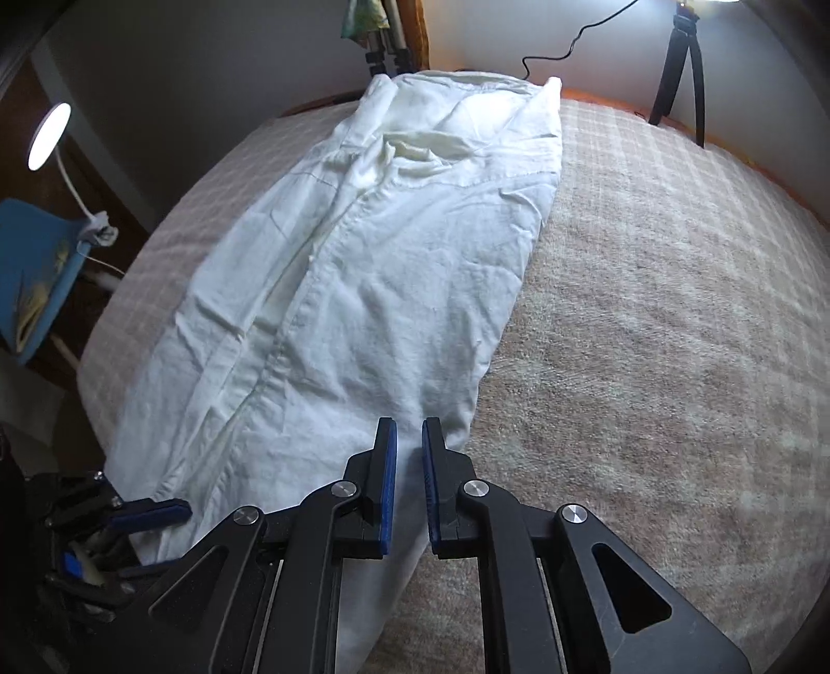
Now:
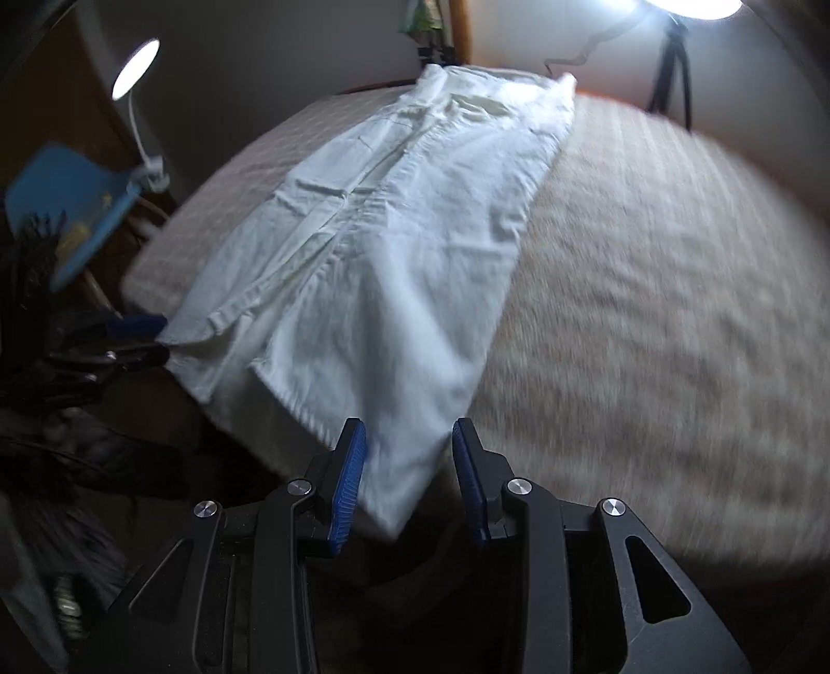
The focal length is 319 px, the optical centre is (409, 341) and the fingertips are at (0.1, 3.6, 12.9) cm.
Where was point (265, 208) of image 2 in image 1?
[167, 344]
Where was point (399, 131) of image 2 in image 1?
[320, 197]
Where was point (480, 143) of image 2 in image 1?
[421, 225]
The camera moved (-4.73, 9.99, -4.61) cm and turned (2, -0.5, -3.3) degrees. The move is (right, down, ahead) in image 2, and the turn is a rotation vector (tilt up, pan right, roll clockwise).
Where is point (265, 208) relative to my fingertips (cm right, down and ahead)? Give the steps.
Same point in image 1: (167, 344)
Lens distortion: too large to triangulate
Estimated depth ≈ 21.8 cm
Right of the camera ≈ -11.4 cm
Down from the camera ≈ -10.5 cm
From the fingertips = (right, down, depth) - fingertips = (-11.4, -10.5, 21.8) - (0.1, 3.6, 12.9) = (-11.5, -14.1, 8.9) cm
Between the fingers? no
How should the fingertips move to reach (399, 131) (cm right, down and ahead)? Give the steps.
Same point in image 1: (320, 197)
Lens distortion: too large to triangulate
Estimated depth ≈ 25.1 cm
Right of the camera ≈ -1.0 cm
Down from the camera ≈ -19.7 cm
From the fingertips = (right, down, depth) - fingertips = (-1.0, -19.7, 25.1) - (0.1, 3.6, 12.9) = (-1.1, -23.3, 12.2) cm
Between the fingers? no
